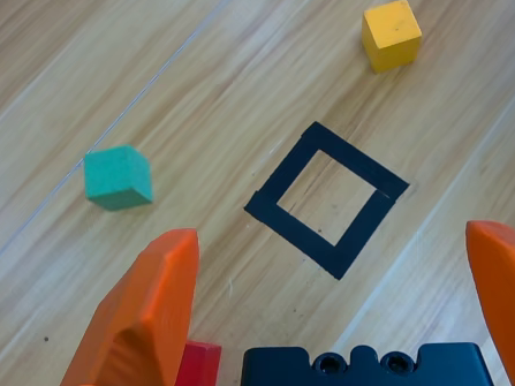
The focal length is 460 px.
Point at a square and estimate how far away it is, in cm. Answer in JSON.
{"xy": [335, 258], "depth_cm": 37.7}
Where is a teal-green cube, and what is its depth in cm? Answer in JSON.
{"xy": [115, 172], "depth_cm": 37.0}
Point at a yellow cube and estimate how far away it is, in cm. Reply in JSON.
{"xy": [392, 33], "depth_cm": 38.2}
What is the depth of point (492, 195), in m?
0.379
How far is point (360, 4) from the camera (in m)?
0.437
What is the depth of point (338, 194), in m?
0.391
